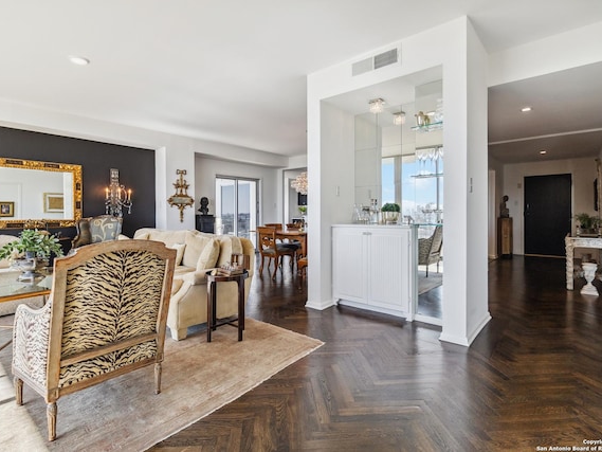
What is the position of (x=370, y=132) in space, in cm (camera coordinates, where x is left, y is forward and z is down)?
(-92, 453, -124)

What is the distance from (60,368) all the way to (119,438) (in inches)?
17.8

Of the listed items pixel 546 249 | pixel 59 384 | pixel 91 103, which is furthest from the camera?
pixel 546 249

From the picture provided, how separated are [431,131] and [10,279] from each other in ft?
13.5

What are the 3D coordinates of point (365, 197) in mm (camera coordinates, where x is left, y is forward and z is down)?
(-844, 4476, -376)

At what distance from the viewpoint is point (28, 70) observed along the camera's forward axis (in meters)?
3.62

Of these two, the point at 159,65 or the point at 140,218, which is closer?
the point at 159,65

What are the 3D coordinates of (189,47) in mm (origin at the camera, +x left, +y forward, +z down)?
(1070, 3208, -1719)

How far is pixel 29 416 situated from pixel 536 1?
4378 mm

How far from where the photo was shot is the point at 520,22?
9.61 feet

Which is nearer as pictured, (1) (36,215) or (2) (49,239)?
(2) (49,239)

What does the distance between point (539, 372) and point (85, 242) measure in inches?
237

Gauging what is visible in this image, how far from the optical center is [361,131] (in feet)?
14.9

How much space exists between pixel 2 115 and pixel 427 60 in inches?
216

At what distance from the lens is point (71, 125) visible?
5.22 meters

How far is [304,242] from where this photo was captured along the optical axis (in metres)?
5.28

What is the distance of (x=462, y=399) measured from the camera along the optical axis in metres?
2.04

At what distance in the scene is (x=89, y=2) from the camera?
2.50 m

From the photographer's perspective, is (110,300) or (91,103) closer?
(110,300)

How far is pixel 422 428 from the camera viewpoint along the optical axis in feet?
5.83

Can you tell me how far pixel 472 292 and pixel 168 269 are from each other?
2567 mm

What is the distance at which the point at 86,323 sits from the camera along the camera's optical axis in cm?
168

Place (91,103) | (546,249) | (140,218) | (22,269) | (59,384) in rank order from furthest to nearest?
1. (546,249)
2. (140,218)
3. (91,103)
4. (22,269)
5. (59,384)
